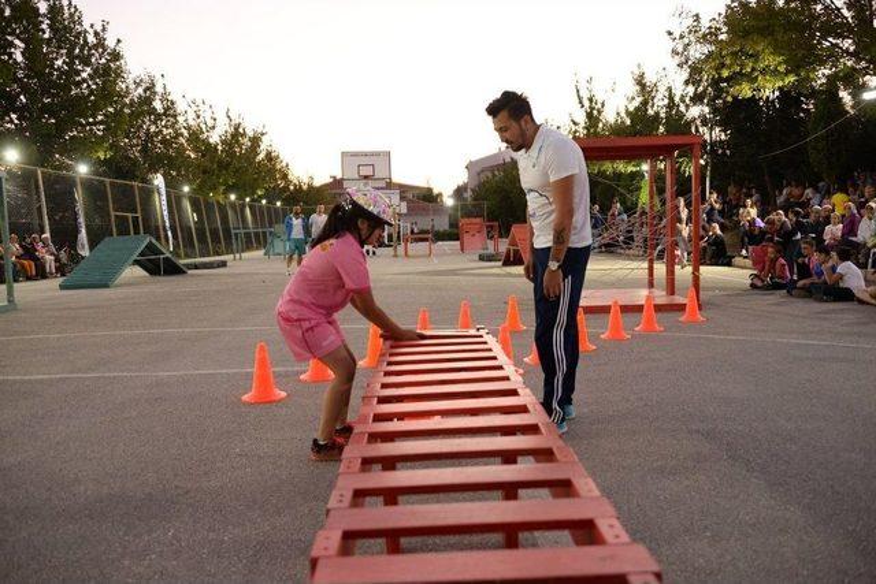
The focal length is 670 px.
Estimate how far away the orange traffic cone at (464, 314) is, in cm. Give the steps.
Edge pixels: (465, 300), (465, 329)
Real span: about 34.7 cm
Span in pixels = 329 - 300 = 29 px
Distance from the camera = focal length * real span / span in pixels = 670 * 34.7 / 29 = 801.7 cm
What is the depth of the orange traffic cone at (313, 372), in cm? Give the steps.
Edge pixels: (299, 376), (332, 376)
Real span: about 30.3 cm
Span in pixels = 332 - 299 = 33 px
Distance from the camera = focal length * real span / span in pixels = 670 * 30.3 / 33 = 615.2 cm
